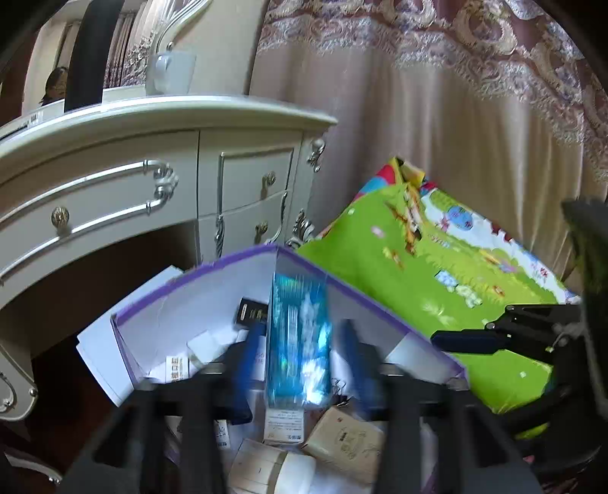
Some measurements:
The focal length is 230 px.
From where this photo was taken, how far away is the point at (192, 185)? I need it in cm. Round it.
around 32 cm
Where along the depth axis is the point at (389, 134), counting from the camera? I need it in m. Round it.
around 0.59 m
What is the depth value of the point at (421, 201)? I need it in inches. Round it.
around 23 in
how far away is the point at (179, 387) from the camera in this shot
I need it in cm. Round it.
around 6 cm
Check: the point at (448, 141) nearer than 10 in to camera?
nope
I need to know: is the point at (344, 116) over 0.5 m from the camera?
yep
